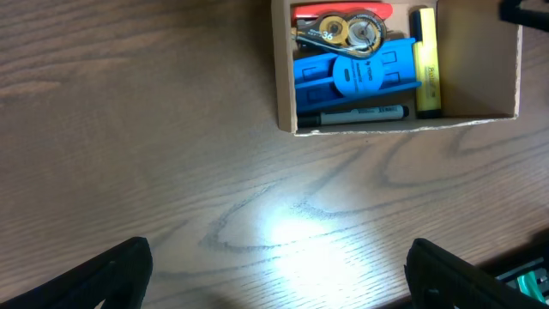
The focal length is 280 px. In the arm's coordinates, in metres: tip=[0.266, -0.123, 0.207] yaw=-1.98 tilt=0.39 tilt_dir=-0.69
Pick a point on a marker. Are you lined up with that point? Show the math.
Marker: pixel (388, 112)
Spot straight below the gripper: (253, 168)
Error right in the picture: about 0.144 m
Error up in the picture: about 0.062 m
Picture right, in the arm's axes = (cos(yaw), sin(yaw)) = (cos(-1.98), sin(-1.98)) = (-0.398, -0.917)
Picture up, in the arm's axes = (-sin(yaw), cos(yaw)) = (0.917, -0.398)
Move = error right * picture right + error up * picture up = 0.144 * (-0.398, -0.917) + 0.062 * (0.917, -0.398) = (0.000, -0.157) m
Target = tip + move = (0.266, -0.123) + (0.000, -0.157) = (0.266, -0.280) m
Length of the move = sqrt(0.000^2 + (-0.157)^2) = 0.157 m
Lined up (within 0.02 m)? 0.157 >= 0.02, so no
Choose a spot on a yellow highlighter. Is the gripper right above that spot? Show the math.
Yellow highlighter: pixel (425, 55)
Spot straight below the gripper: (253, 168)
Error right in the picture: about 0.183 m
Error up in the picture: about 0.125 m
Picture right, in the arm's axes = (cos(yaw), sin(yaw)) = (cos(-1.98), sin(-1.98)) = (-0.398, -0.917)
Picture up, in the arm's axes = (-sin(yaw), cos(yaw)) = (0.917, -0.398)
Move = error right * picture right + error up * picture up = 0.183 * (-0.398, -0.917) + 0.125 * (0.917, -0.398) = (0.042, -0.218) m
Target = tip + move = (0.266, -0.123) + (0.042, -0.218) = (0.308, -0.341) m
Length of the move = sqrt(0.042^2 + (-0.218)^2) = 0.222 m
Lined up (within 0.02 m)? 0.222 >= 0.02, so no
